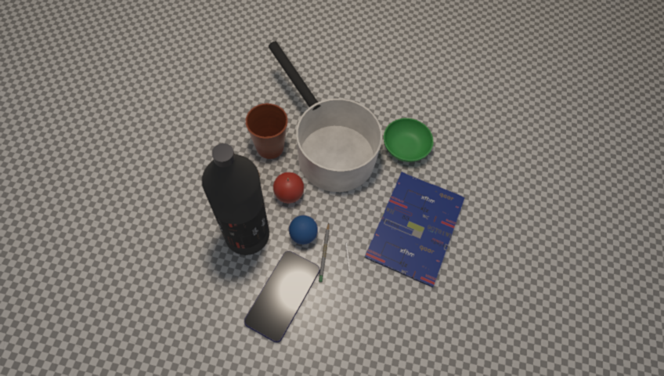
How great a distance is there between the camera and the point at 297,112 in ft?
3.557

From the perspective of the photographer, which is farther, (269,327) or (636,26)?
(636,26)

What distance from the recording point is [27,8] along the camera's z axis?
1187 millimetres

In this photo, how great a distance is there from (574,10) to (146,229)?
119.0 cm

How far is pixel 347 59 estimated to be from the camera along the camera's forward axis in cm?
116.1

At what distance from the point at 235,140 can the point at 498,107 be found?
0.605 meters

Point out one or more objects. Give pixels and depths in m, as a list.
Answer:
- pencil (324, 254): 0.929 m
- phone (282, 296): 0.887 m
- book (415, 229): 0.959 m
- ball (303, 229): 0.899 m

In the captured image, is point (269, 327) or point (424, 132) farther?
point (424, 132)

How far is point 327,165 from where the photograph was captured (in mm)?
1021

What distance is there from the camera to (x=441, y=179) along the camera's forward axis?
102.3 cm

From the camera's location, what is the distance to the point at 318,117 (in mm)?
1020

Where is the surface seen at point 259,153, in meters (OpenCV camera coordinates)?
(-0.153, -0.073, 1.015)

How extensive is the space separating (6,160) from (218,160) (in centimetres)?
61.3

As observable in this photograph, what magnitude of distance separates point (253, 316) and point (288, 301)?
6.8 centimetres

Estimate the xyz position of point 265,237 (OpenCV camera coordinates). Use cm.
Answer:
(-12.6, 9.4, 90.9)

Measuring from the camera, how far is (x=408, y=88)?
112.9 centimetres

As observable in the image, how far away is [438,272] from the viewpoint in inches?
36.24

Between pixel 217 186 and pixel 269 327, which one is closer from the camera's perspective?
pixel 217 186
